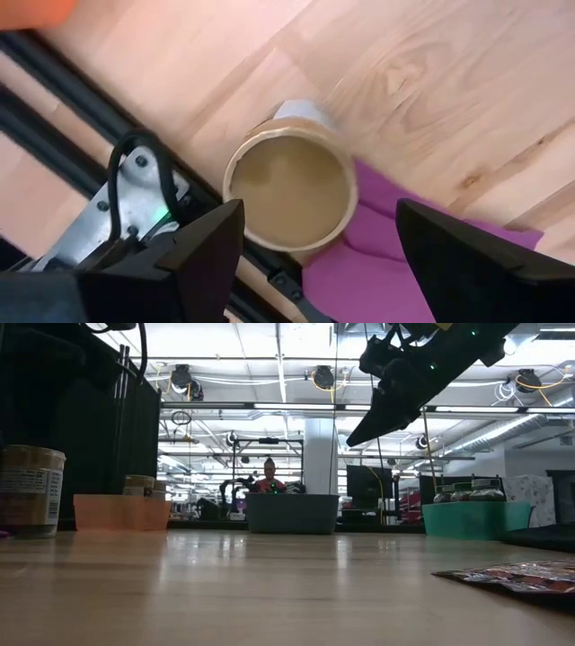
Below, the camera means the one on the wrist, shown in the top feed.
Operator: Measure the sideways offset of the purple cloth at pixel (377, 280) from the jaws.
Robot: 5.9 centimeters to the right.
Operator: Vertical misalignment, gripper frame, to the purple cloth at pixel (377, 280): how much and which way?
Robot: 10.9 centimeters down.
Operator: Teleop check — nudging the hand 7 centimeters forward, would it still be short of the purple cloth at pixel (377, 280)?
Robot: Yep.
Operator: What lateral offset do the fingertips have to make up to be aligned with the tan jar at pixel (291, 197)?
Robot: 0.9 centimeters to the left.
